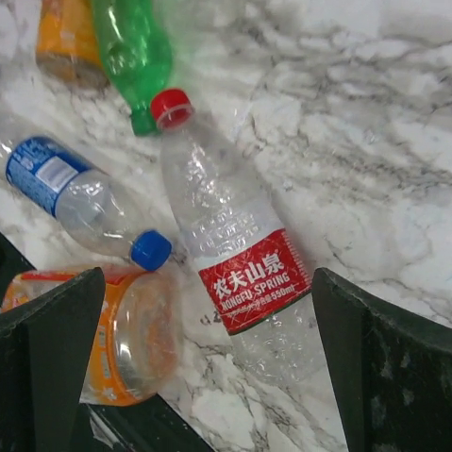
### Scanning the gripper right-to-left across the camera view, does it line up with the orange bottle at [65, 48] before or after crossing where it is now?
1: before
2: after
2

### Would a gripper moving from the orange bottle at [65, 48] to the green bottle at [135, 48] need to go rightward in the frame?
1: yes
2: no
1

### Suppose a robot must pull the green bottle at [135, 48], not push it, so it lines up with the image centre. Which side of the green bottle at [135, 48] should the gripper hold, left or right?
1: right
2: left
1

